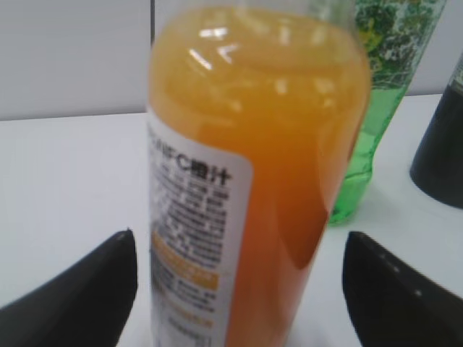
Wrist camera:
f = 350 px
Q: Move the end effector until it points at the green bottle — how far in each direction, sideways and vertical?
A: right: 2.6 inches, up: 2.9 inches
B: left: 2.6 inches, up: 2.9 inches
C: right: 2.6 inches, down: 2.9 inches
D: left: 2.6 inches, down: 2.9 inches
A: A: right: 2.6 inches, up: 2.9 inches
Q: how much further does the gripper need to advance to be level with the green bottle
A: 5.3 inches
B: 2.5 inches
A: B: 2.5 inches
